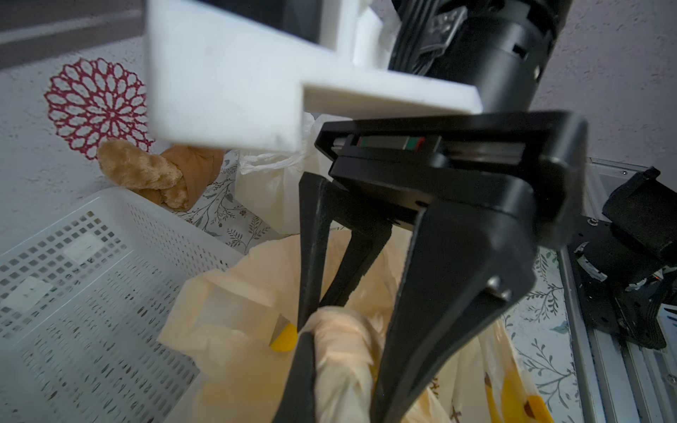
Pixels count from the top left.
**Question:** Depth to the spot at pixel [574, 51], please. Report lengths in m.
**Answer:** 0.459 metres.

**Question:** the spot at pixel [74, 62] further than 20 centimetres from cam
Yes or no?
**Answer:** Yes.

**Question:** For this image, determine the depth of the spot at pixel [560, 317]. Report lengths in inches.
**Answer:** 12.1 inches.

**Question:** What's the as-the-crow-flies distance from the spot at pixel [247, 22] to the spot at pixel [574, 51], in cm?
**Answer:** 70.3 centimetres.

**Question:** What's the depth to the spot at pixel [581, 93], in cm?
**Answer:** 48.3 centimetres.

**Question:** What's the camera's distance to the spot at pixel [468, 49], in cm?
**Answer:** 8.0 centimetres.

